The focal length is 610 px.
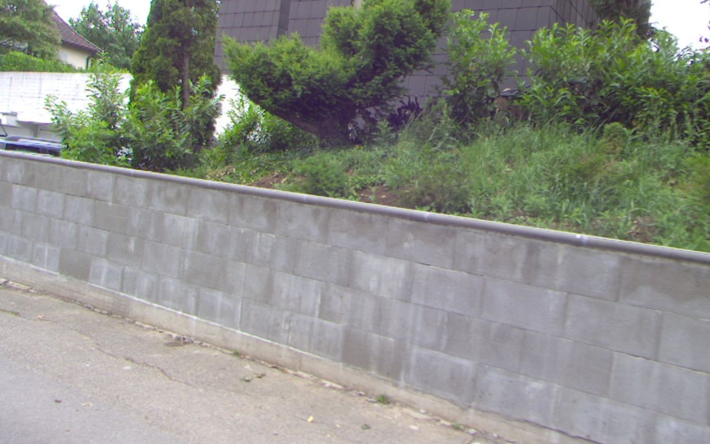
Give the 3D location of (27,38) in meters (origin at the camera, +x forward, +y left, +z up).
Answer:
(30.12, 15.37, 8.34)

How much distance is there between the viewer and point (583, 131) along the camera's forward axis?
707 centimetres

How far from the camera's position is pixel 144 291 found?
5386 millimetres

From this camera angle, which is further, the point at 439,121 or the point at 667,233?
the point at 439,121

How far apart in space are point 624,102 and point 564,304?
167 inches

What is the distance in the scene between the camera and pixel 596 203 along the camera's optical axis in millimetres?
4782

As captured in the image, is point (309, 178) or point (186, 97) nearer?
point (309, 178)

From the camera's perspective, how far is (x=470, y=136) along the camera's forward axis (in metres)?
7.19

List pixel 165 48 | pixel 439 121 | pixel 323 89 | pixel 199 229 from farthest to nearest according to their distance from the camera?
pixel 165 48, pixel 323 89, pixel 439 121, pixel 199 229

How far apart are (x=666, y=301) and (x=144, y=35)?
791 centimetres

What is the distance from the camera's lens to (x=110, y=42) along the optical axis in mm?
48577

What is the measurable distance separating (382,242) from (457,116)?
3.90 m

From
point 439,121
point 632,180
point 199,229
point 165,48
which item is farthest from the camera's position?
point 165,48

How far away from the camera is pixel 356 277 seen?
4.09 meters

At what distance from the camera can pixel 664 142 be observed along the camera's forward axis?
591 centimetres

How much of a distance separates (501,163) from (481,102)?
1.53m

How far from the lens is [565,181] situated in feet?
18.3

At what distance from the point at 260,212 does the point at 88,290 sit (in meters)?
2.26

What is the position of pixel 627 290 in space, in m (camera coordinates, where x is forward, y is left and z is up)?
(3.08, -1.43, -0.35)

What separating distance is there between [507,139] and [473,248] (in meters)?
3.52

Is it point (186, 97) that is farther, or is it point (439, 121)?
point (186, 97)

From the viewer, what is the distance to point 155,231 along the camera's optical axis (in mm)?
5338

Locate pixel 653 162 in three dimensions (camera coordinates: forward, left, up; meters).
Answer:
(5.90, -3.03, 0.58)
